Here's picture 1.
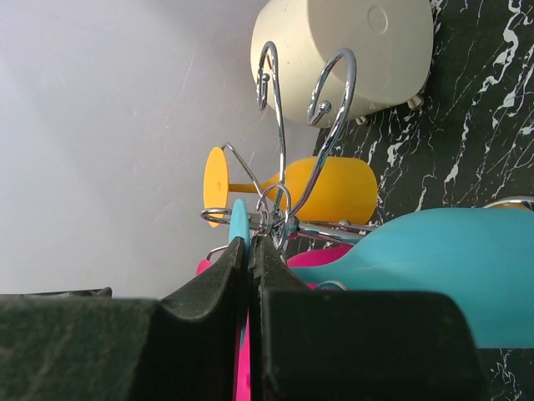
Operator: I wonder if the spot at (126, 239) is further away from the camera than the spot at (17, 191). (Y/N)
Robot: Y
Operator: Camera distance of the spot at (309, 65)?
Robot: 16.9 in
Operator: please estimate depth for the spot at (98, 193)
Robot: 27.0 in
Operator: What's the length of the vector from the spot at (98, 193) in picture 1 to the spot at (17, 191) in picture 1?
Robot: 5.7 in
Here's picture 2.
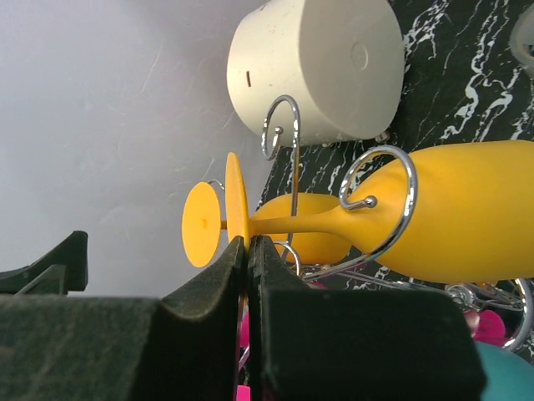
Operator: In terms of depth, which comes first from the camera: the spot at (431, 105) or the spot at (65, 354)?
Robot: the spot at (65, 354)
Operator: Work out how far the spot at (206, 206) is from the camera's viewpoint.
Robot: 11.4 in
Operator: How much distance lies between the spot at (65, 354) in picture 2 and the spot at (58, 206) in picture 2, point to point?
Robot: 28.0 in
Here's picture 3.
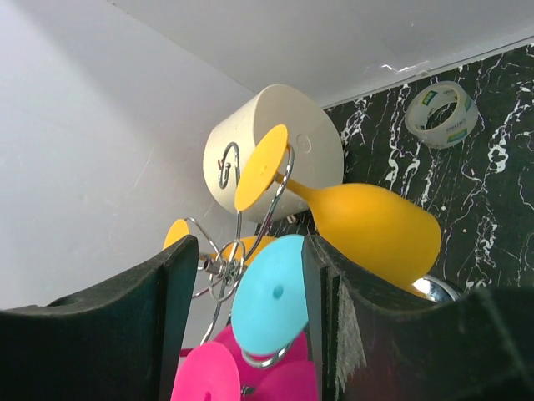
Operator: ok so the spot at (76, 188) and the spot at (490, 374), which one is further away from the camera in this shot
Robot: the spot at (76, 188)
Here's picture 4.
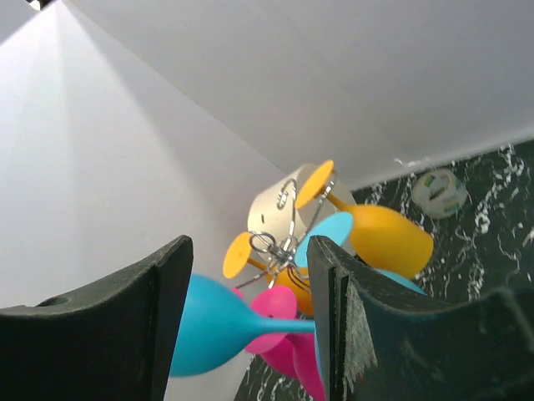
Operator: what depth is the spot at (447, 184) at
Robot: 27.3 in
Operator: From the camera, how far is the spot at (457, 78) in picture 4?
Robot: 24.4 in
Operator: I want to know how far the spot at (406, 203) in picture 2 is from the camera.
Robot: 5.8 in
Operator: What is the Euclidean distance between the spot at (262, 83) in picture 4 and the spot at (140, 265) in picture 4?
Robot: 31.7 in
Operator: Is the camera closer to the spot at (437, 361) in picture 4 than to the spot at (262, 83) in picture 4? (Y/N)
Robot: Y
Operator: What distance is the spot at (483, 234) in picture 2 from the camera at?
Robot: 5.9 in
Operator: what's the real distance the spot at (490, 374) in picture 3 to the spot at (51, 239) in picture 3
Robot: 31.2 in
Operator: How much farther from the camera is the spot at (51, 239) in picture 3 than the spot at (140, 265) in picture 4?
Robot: 22.3 in
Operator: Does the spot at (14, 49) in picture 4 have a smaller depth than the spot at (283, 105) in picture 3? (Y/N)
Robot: N
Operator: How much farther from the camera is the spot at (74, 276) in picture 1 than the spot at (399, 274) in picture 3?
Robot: 17.4 in
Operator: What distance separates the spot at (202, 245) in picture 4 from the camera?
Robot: 36.6 in
